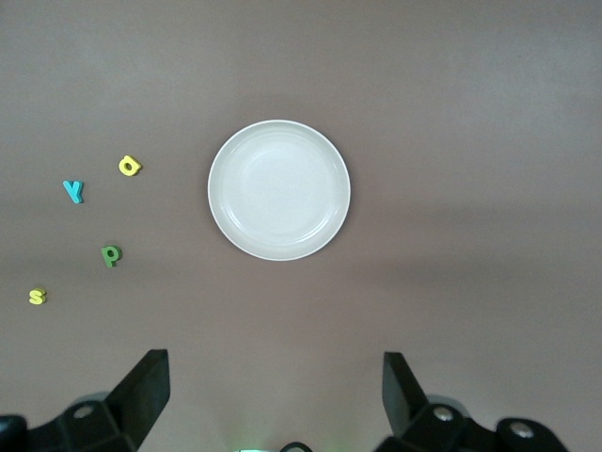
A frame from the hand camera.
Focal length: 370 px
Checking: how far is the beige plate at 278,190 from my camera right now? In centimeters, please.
52.5 centimeters.
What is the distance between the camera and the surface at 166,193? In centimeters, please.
53.3 centimeters.
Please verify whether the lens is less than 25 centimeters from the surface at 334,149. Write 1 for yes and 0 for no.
0
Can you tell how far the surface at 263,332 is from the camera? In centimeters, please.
59.1 centimeters.
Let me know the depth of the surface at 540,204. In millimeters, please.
532 millimeters.
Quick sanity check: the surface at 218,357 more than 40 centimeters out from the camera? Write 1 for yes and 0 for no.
1
